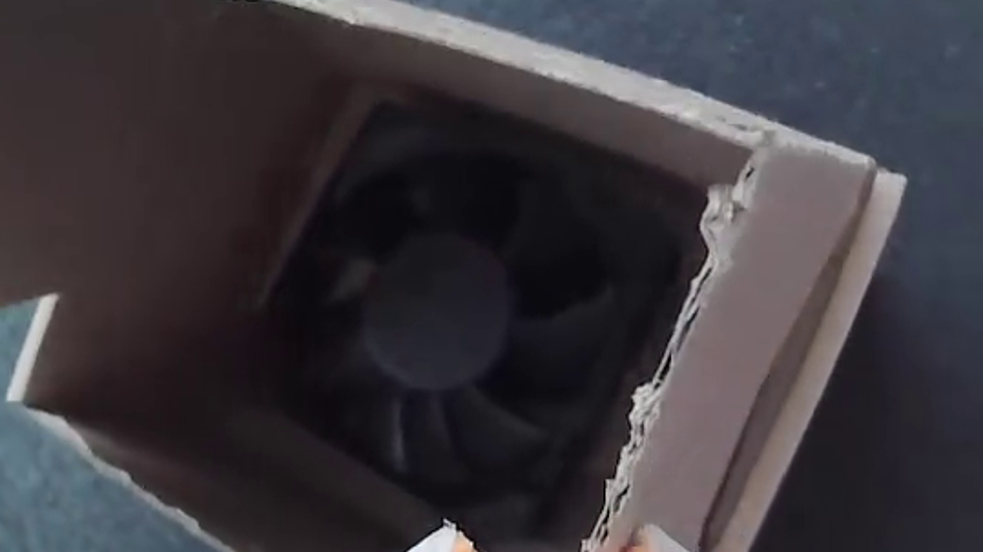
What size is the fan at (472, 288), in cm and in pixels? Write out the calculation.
True span ≈ 9.0 cm
Edges: (363, 457), (548, 173)
Apparent span = √((548 - 363)² + (457 - 173)²) = 339 px
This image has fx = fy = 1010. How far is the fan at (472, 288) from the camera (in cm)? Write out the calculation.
Distance from the camera = focal length × true span / apparent span = 1010 × 9.0 / 339 = 26.8 cm
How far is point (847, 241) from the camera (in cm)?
17.5
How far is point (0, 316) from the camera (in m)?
0.337
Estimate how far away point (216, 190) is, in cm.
25.3
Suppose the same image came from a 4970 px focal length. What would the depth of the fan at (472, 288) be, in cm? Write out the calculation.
Distance from the camera = focal length × true span / apparent span = 4970 × 9.0 / 339 = 131.9 cm
